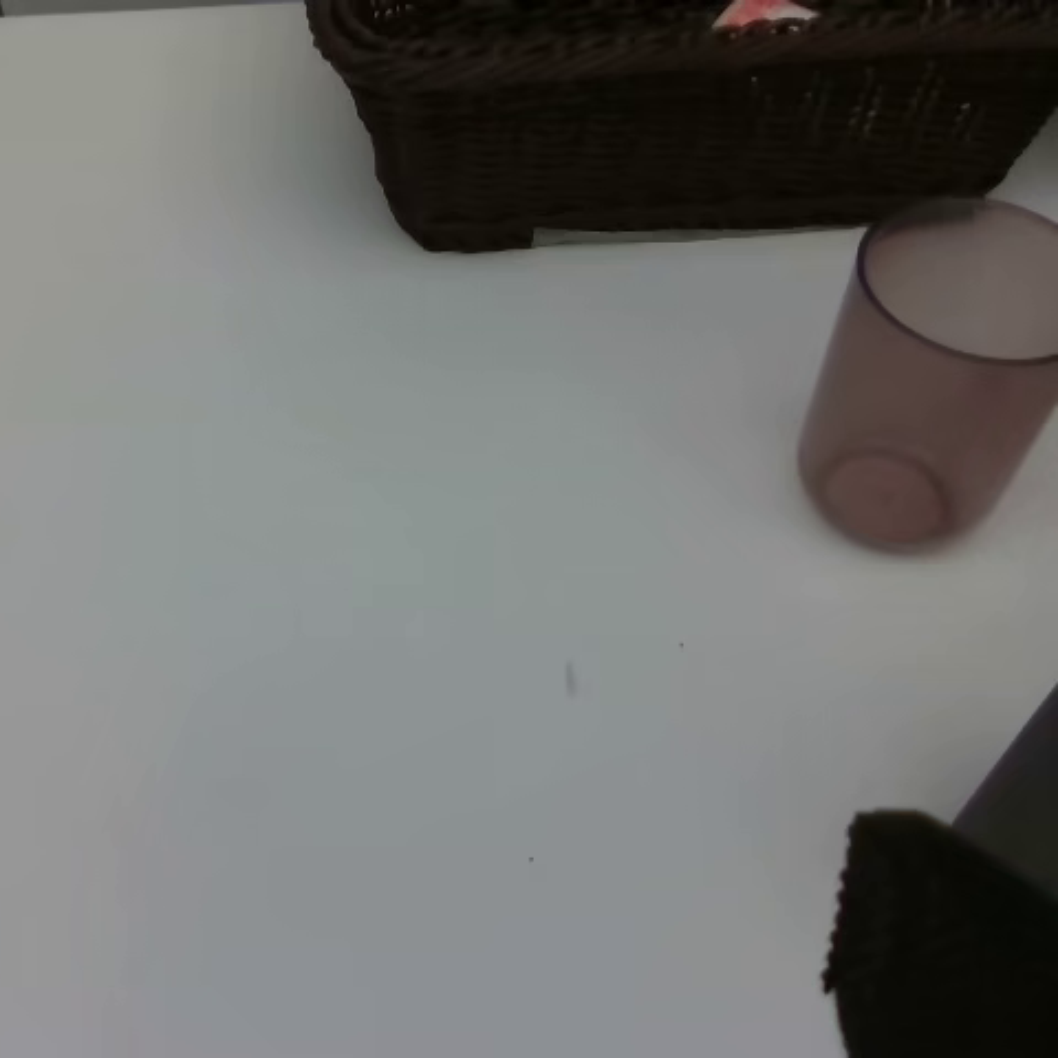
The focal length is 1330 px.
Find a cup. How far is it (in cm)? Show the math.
Position in the image: (926, 375)
Endpoints: (886, 551), (998, 200)
Span in the image = √((998 − 886)² + (551 − 200)²) = 368 px
Physical span ≈ 11.7 cm
Distance = focal length × physical span ÷ span in the image = 1330 × 11.7 ÷ 368 = 42.3 cm
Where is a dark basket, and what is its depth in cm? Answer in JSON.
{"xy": [684, 155], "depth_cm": 51.5}
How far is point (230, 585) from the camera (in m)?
0.46
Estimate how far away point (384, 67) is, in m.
0.47
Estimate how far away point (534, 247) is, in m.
0.56
